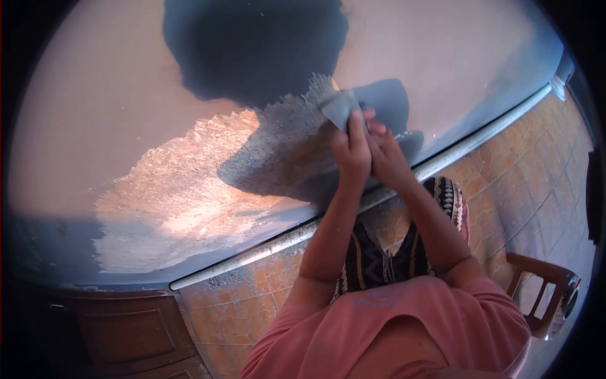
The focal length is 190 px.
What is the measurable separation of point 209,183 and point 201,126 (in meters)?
0.146

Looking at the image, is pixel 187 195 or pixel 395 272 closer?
pixel 187 195

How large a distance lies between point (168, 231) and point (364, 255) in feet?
1.907

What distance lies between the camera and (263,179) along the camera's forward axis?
40.9 centimetres

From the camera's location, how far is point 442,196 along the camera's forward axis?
34.7 centimetres

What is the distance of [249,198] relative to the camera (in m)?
0.465

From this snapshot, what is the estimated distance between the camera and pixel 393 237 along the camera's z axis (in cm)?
74.8

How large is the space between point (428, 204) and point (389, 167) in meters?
0.094

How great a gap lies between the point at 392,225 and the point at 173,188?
30.78 inches

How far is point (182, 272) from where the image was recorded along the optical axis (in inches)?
35.13

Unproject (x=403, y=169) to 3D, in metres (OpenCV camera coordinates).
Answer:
(0.152, -0.039, 0.272)

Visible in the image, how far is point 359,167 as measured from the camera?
278 mm

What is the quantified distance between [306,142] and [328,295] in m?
0.300

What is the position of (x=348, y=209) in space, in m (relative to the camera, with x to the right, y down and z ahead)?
(0.072, 0.023, 0.320)

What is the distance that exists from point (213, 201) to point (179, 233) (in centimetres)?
19.2

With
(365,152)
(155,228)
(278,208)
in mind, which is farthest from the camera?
(278,208)

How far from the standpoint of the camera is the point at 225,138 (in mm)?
261

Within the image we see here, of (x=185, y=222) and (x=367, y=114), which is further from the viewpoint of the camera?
(x=185, y=222)

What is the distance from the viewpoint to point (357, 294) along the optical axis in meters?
0.301

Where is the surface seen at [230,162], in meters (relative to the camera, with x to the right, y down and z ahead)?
(-0.129, -0.057, 0.315)

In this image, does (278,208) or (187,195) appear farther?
(278,208)

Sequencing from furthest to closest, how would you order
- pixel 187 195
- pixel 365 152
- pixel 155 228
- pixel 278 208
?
pixel 278 208 → pixel 155 228 → pixel 187 195 → pixel 365 152

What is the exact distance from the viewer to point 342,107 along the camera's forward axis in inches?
10.66
